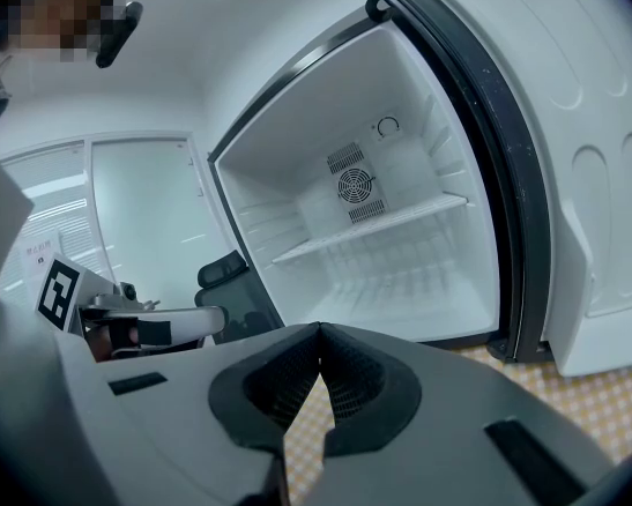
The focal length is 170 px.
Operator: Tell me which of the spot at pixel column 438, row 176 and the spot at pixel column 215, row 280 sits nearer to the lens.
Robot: spot at pixel column 438, row 176
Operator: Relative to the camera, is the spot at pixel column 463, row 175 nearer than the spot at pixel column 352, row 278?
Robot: yes
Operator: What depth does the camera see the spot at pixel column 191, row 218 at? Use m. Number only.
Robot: 1.265
